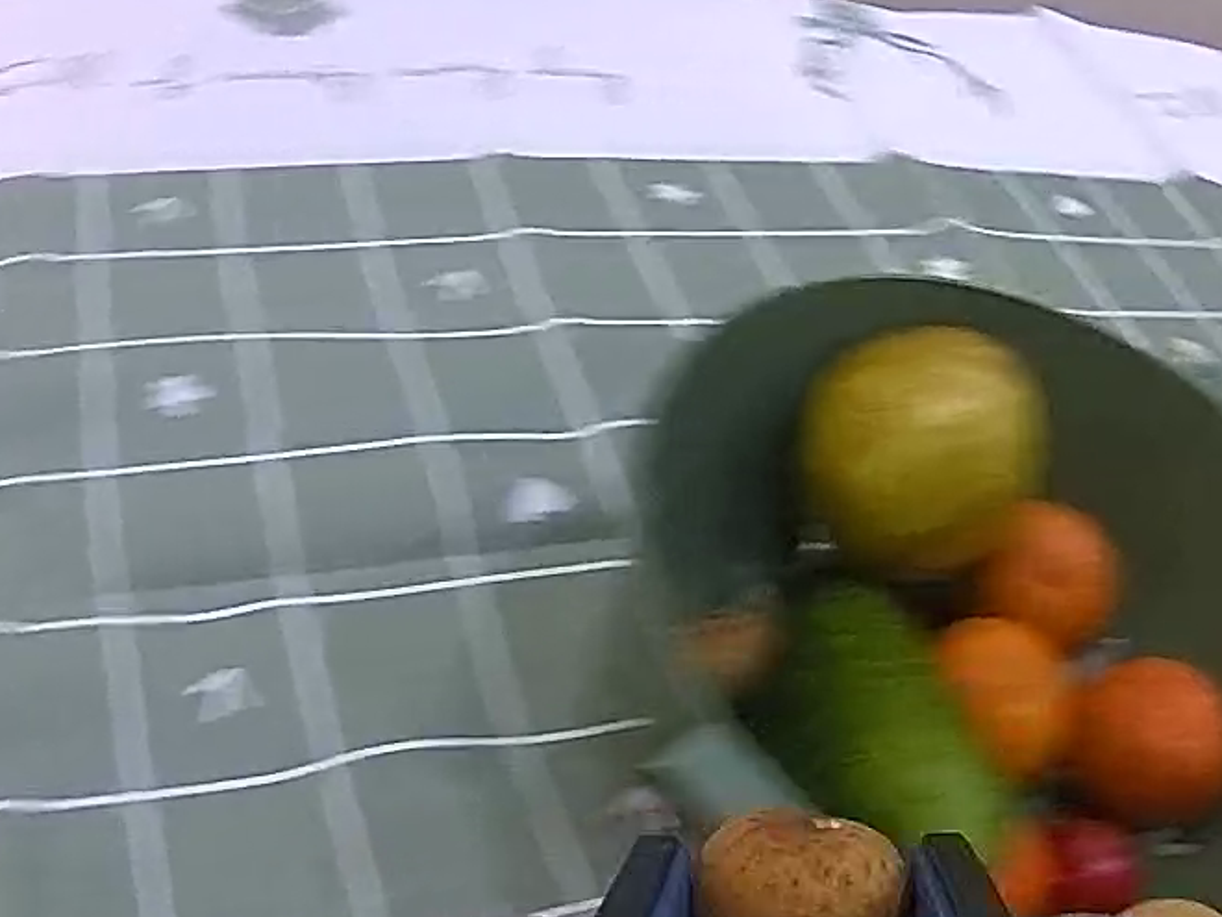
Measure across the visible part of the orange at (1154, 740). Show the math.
Actual size ≈ 4.4 cm
Opposite edges: (1154, 658), (1154, 827)
Size in pixels = 827 − 658 = 169 px
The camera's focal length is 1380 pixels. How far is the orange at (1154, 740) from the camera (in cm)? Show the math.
Distance from the camera = focal length × actual size / size in pixels = 1380 × 4.4 / 169 = 35.9 cm
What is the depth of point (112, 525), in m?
0.331
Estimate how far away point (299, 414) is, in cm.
37.6
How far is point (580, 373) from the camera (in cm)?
42.2
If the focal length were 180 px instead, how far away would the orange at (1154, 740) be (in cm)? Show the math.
Distance from the camera = focal length × actual size / size in pixels = 180 × 4.4 / 169 = 4.7 cm
